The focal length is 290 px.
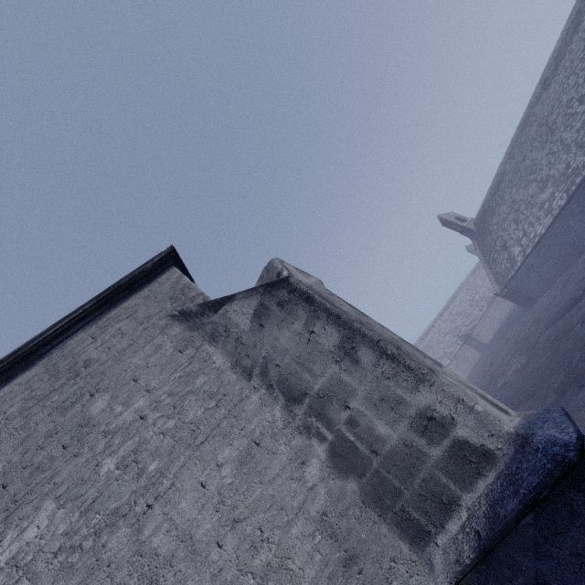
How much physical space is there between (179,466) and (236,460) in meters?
0.62

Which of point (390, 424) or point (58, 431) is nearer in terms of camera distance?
point (390, 424)

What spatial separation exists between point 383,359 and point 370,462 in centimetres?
99

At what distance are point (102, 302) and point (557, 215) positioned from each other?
97.0 feet

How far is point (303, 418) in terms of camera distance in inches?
126

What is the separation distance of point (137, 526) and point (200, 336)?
2.08 meters

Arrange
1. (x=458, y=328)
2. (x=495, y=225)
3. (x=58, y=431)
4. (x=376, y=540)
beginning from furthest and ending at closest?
(x=458, y=328) > (x=495, y=225) > (x=58, y=431) > (x=376, y=540)

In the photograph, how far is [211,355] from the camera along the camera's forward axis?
12.8ft

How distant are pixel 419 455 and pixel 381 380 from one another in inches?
26.5

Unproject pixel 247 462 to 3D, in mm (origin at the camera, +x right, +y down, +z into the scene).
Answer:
(-477, 1796, 3082)

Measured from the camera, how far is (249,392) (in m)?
3.53

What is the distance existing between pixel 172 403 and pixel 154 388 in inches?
14.2

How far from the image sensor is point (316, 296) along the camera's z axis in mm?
3078

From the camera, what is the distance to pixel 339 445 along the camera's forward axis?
9.65 feet

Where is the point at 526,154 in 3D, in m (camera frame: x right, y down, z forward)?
(20.00, -11.86, 25.05)

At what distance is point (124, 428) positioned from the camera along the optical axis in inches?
136

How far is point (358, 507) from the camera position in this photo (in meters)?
2.74

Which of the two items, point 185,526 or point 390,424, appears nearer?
point 390,424

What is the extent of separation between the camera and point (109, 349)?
164 inches

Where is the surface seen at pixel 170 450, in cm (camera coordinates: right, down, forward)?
(-136, 175, 325)

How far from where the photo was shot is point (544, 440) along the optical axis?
6.56 feet

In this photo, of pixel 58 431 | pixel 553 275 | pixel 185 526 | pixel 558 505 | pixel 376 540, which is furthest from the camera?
pixel 553 275

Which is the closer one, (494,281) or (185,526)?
(185,526)
